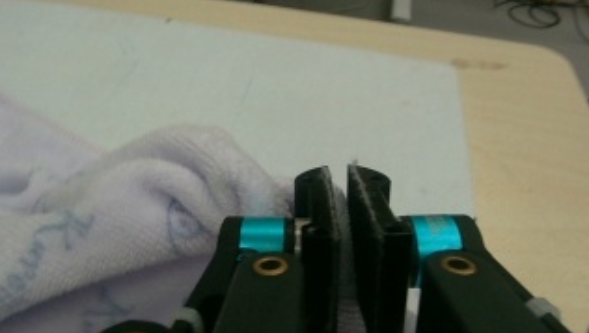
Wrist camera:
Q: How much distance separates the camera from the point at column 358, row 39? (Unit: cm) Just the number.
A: 31.2
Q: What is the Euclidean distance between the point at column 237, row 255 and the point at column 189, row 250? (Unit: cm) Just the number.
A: 3.8
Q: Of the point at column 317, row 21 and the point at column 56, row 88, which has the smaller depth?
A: point at column 56, row 88
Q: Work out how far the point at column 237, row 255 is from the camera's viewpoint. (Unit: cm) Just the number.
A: 7.7
